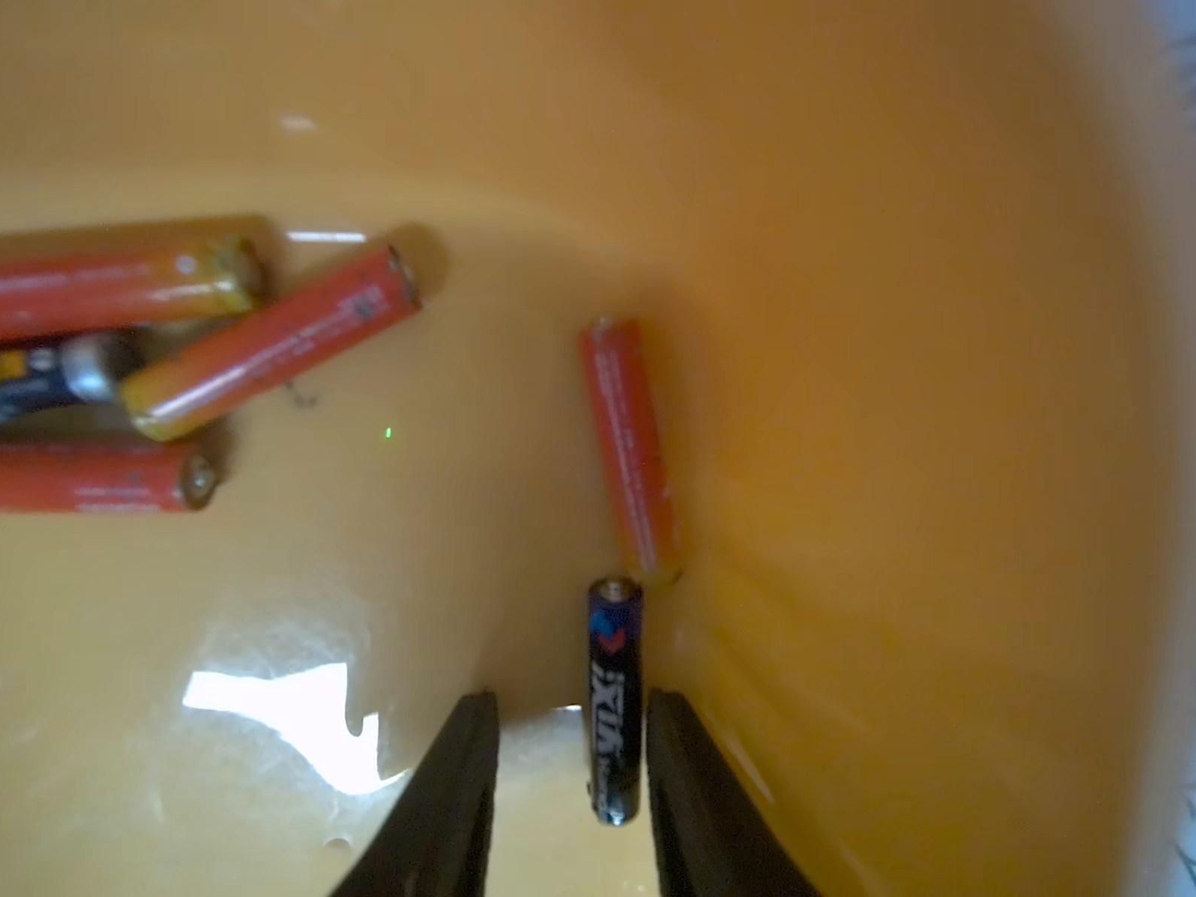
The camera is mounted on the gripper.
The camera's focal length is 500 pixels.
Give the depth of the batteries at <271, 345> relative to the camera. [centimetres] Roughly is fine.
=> 7 cm.
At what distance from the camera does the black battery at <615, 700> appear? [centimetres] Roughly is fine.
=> The camera is 9 cm from the black battery at <615, 700>.
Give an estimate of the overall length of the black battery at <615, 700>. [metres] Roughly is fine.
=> 0.04 m.
